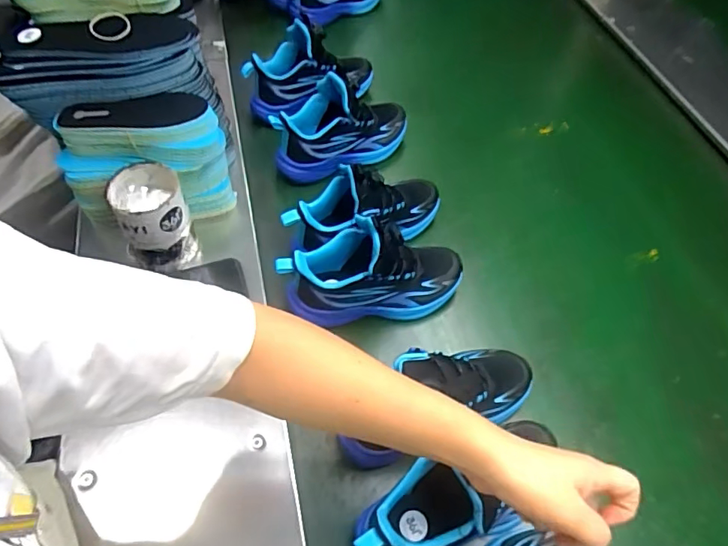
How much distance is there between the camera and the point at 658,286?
2.299 ft

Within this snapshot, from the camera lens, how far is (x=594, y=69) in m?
1.07

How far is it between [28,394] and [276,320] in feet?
0.45

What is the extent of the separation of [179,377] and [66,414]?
58 millimetres

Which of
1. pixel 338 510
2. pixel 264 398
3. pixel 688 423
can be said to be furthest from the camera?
pixel 688 423

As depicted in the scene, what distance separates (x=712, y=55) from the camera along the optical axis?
3.317 ft

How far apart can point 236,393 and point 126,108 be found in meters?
0.47

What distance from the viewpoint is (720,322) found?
67.6 centimetres

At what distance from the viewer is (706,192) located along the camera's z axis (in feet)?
2.74

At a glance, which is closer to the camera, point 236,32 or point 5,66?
point 5,66

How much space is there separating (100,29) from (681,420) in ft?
2.77

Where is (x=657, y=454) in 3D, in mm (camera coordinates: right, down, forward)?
(331, 204, 568)

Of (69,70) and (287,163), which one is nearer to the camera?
(69,70)

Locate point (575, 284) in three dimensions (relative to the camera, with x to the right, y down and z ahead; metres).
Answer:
(0.292, 0.016, 0.695)

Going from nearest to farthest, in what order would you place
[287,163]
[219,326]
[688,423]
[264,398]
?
[219,326], [264,398], [688,423], [287,163]

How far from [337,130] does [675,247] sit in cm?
53.0

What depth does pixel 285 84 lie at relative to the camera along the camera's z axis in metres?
0.81

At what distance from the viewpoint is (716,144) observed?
0.91 meters

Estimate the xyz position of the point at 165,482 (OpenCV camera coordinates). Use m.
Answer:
(-0.209, 0.221, 0.531)

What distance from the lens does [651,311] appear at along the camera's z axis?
2.221 ft

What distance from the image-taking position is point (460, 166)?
86.0 centimetres

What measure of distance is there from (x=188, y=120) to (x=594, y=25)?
3.086ft

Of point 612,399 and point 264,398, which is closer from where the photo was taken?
point 264,398
